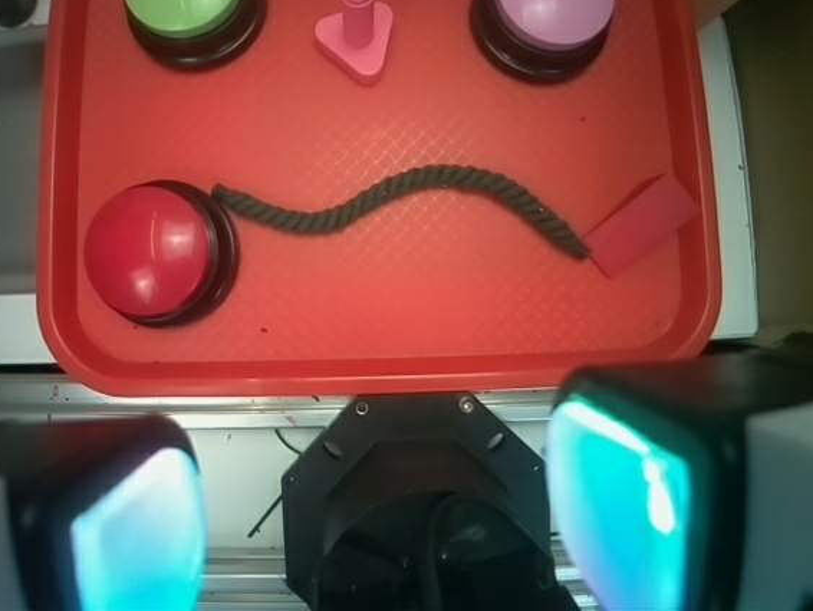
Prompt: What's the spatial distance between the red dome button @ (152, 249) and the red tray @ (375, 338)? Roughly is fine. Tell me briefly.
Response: Around 135 millimetres, point to point.

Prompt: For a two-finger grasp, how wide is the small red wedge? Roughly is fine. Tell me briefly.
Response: 33 millimetres wide.

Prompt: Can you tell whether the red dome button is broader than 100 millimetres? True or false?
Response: False.

